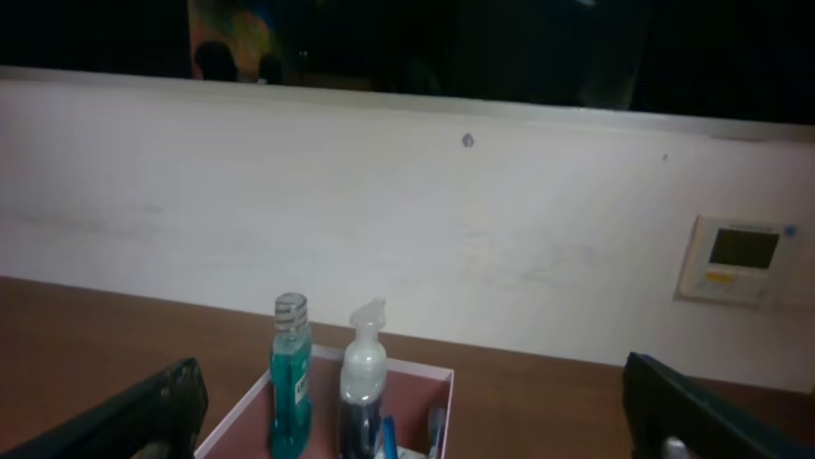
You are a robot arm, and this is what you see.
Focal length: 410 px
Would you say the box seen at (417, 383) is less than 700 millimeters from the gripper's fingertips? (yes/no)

yes

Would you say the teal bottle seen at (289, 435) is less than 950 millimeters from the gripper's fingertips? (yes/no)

yes

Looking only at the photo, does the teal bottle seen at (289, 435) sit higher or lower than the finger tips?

lower

